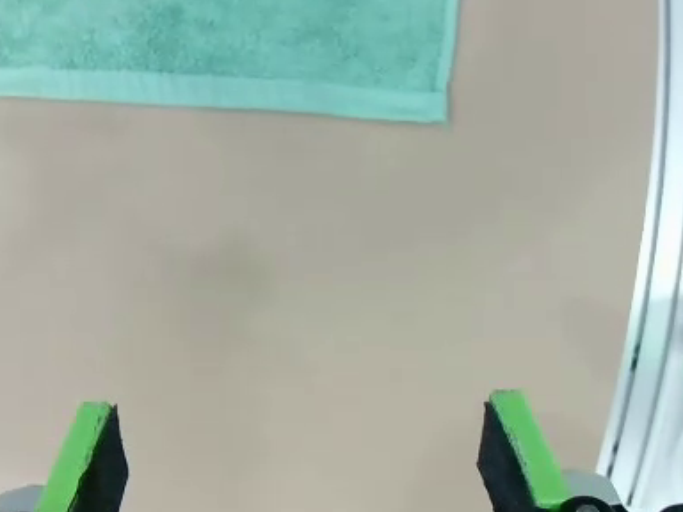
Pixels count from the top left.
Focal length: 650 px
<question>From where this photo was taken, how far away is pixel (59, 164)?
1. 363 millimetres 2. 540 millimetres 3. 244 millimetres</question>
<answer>1.</answer>
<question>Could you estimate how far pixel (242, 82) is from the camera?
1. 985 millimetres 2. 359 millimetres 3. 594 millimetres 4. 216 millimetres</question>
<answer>2.</answer>
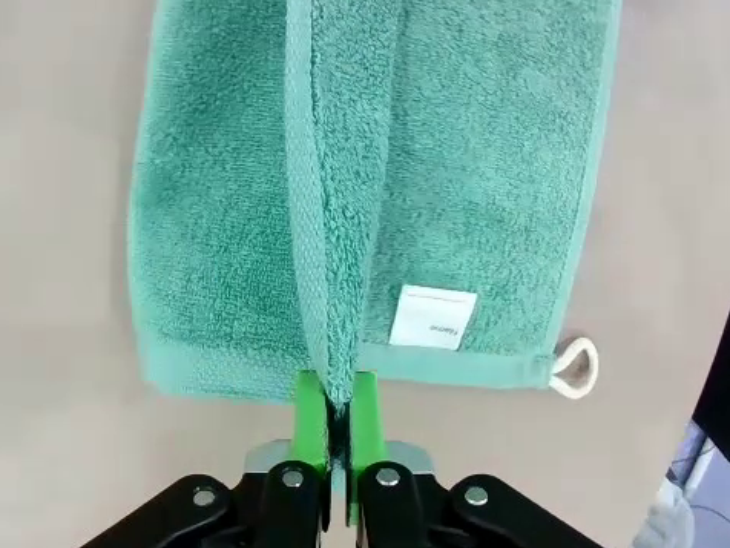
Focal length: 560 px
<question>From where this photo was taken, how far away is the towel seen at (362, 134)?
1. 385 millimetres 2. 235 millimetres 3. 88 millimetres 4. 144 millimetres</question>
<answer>4.</answer>
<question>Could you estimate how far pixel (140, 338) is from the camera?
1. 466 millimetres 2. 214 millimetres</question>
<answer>2.</answer>
